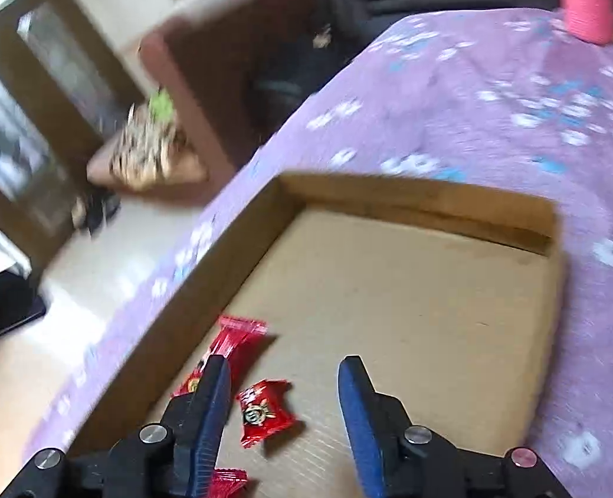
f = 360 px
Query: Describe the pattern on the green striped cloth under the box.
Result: It's purple with a floral pattern, not green striped.
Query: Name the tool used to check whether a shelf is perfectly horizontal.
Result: A spirit level
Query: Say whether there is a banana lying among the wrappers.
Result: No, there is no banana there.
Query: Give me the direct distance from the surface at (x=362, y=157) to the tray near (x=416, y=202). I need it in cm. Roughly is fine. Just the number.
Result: 10
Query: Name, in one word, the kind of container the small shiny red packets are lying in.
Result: Box
